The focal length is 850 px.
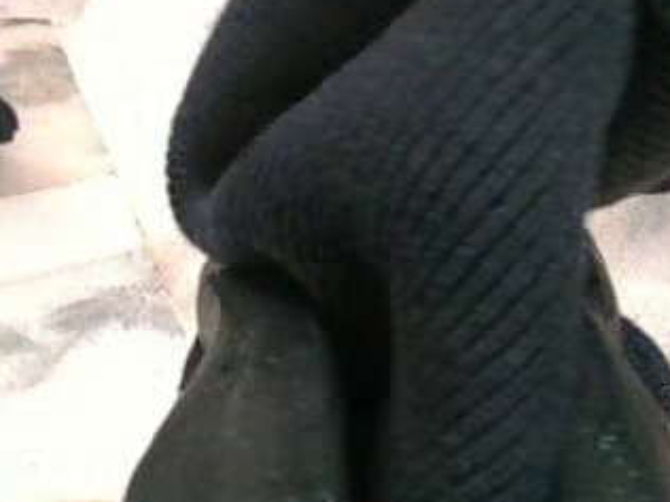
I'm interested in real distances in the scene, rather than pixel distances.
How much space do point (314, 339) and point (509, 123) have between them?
22 mm

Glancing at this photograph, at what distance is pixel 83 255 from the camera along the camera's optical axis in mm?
964

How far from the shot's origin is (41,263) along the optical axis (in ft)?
3.139

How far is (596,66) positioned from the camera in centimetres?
5.9

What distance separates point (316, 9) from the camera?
0.073 meters

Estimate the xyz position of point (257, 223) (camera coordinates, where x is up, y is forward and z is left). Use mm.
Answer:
(2, 68, 6)

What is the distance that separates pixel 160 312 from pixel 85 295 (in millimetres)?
86

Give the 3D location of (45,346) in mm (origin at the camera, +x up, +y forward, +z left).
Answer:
(-103, 910, 310)

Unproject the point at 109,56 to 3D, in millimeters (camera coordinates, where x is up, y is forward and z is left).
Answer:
(256, 1110, 297)

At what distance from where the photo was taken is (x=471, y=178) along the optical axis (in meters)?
0.055

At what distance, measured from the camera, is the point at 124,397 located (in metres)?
0.885

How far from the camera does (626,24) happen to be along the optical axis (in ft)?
0.199

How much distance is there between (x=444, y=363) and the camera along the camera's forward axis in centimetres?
5.6

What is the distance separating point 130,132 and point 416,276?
1.036 metres

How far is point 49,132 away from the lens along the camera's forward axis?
104.8 centimetres
